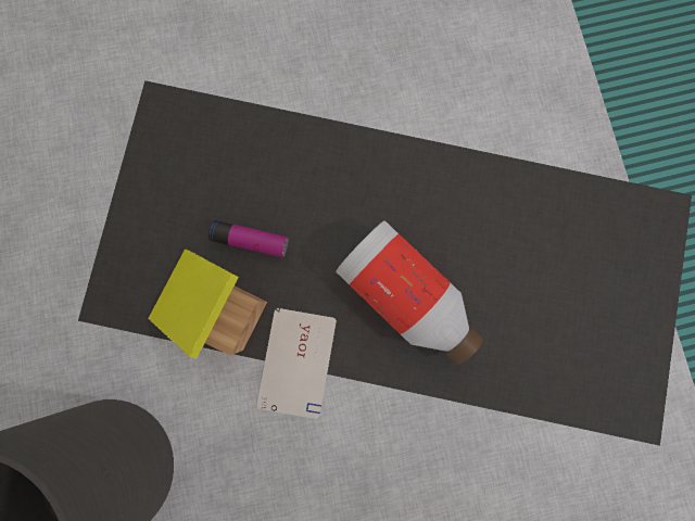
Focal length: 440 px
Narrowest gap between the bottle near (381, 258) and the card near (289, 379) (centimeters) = 3.5
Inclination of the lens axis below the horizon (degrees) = 84
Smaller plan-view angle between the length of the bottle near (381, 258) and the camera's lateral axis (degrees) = 44
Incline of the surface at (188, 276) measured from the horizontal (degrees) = 42
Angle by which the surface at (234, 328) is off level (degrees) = 0
